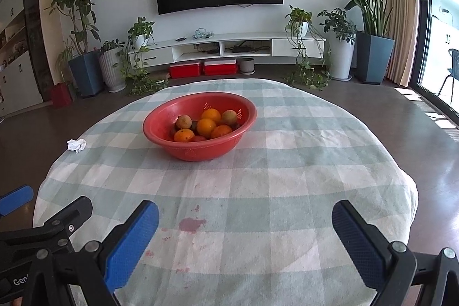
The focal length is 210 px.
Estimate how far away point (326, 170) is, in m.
0.30
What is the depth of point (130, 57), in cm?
189.1
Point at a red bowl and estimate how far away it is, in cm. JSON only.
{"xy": [158, 122], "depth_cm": 37.1}
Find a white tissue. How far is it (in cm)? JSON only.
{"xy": [74, 145], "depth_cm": 35.5}
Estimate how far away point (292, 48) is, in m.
1.85
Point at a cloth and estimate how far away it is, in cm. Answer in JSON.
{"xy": [244, 263], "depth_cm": 19.7}
